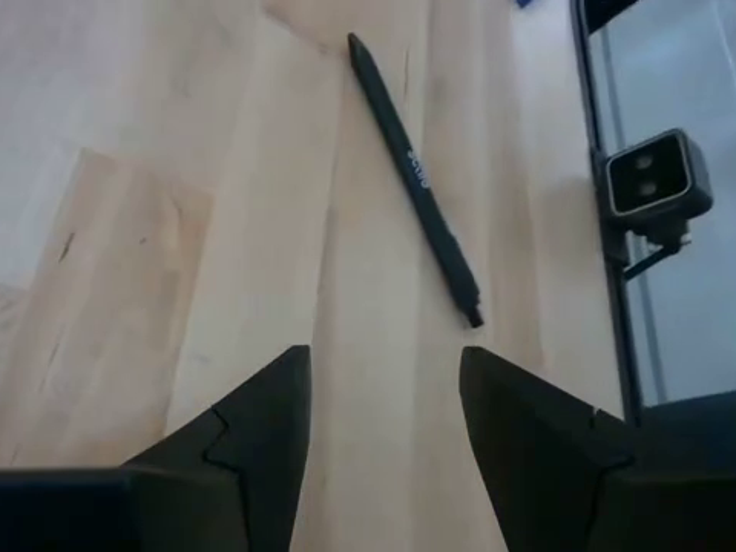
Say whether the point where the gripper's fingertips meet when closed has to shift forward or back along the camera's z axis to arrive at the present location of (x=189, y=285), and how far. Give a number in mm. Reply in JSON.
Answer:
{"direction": "forward", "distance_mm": 46}

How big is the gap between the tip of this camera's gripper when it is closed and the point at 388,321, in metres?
0.09

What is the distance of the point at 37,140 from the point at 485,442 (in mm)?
148

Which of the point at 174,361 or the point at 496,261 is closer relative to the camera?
the point at 174,361

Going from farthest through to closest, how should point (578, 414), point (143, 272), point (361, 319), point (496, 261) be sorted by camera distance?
point (496, 261) > point (361, 319) > point (143, 272) > point (578, 414)

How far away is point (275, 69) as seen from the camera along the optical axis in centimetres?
20.3

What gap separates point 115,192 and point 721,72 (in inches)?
168.45

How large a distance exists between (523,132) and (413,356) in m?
0.17

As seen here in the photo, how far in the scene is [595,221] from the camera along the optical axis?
0.32 metres

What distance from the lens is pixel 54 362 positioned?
128mm

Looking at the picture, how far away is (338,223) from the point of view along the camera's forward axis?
0.20 meters

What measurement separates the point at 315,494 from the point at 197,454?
111mm

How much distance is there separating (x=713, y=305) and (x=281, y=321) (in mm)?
2878

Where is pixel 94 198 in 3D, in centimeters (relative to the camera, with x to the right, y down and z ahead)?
(-8.3, -2.4, 14.7)

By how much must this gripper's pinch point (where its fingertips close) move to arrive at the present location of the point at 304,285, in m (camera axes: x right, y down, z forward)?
(-0.028, -0.017, 0.071)

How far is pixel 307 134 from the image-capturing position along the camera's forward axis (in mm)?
203

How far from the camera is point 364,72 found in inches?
8.88

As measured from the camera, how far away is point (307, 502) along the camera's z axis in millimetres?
157

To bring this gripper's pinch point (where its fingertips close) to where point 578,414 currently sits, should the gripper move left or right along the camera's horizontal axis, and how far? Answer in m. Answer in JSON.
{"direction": "right", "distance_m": 0.027}

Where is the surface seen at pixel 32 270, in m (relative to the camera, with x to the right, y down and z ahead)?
(-0.092, -0.001, 0.131)

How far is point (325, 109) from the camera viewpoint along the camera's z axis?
0.21m

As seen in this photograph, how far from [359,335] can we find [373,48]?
14.4 cm

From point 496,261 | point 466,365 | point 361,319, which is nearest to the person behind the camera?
point 466,365

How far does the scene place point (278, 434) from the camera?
0.07 m

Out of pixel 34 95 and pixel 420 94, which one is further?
pixel 420 94

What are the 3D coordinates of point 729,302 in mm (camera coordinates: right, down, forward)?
(1805, 135, 2555)
